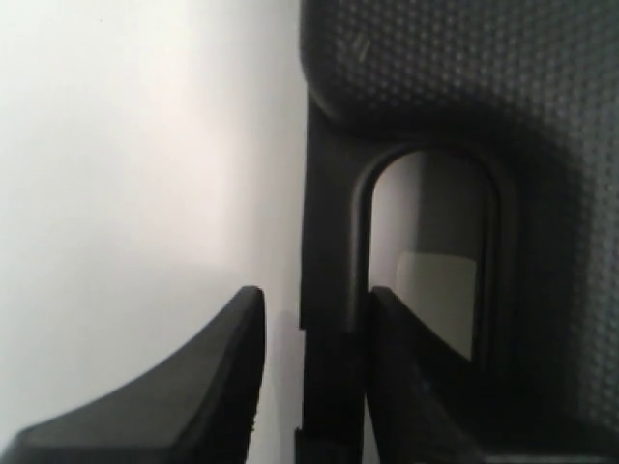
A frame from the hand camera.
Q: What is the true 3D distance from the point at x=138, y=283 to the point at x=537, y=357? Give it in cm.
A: roughly 11.1 cm
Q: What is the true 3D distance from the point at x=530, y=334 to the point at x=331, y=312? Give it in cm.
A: roughly 3.9 cm
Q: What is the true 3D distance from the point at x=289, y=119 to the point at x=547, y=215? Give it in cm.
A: roughly 7.6 cm
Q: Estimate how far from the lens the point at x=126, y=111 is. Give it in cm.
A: roughly 14.3 cm
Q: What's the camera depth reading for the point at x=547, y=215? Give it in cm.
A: roughly 7.7 cm
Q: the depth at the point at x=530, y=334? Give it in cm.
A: roughly 8.1 cm
